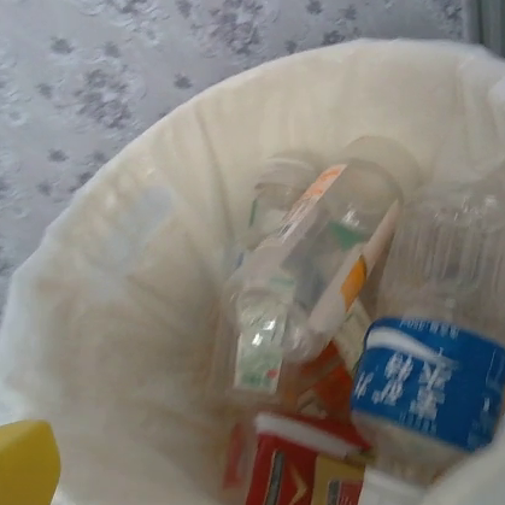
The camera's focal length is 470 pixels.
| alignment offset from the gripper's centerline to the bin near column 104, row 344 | left: 4.1in, then down: 3.5in |
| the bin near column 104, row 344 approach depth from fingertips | 6.2in |
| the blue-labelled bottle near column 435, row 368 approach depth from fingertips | 3.4in |
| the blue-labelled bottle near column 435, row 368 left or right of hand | right |
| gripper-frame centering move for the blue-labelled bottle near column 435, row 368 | right: 2.4in, then down: 2.0in |
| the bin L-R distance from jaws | left: 4.1in |
